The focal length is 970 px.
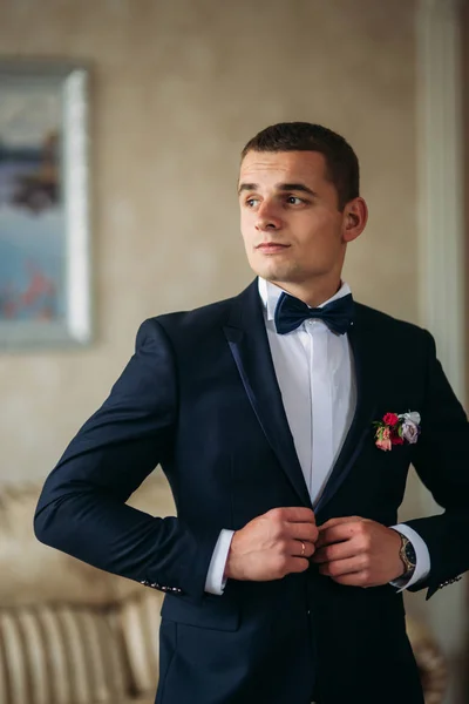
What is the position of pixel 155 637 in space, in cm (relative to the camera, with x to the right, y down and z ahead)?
(-25, 91, 311)

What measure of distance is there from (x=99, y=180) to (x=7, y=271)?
1.53 feet

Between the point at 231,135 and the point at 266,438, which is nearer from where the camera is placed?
the point at 266,438

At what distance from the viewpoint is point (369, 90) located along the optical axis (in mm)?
3676

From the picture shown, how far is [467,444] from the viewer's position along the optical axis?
1.57 meters

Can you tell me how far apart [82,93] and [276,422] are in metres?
2.36

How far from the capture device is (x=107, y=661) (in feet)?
9.95

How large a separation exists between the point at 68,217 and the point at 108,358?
52 centimetres

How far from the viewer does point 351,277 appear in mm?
3676

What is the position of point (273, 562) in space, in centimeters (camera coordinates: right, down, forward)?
(5, 28, 130)

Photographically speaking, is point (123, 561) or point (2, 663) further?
point (2, 663)

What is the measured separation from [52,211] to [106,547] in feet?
7.59

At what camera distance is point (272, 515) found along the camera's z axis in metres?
1.31

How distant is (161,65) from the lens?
11.6 feet

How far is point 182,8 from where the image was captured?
3.55 meters

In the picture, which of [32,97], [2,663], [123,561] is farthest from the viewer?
[32,97]

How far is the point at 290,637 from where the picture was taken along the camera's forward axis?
1.41m

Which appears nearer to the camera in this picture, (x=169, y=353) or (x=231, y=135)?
(x=169, y=353)

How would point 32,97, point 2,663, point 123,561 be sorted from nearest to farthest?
1. point 123,561
2. point 2,663
3. point 32,97

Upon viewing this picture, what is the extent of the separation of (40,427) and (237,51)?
1558 mm

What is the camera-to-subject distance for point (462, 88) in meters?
3.70

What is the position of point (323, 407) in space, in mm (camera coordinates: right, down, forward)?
(138, 87, 1508)

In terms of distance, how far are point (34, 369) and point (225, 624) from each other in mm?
2192
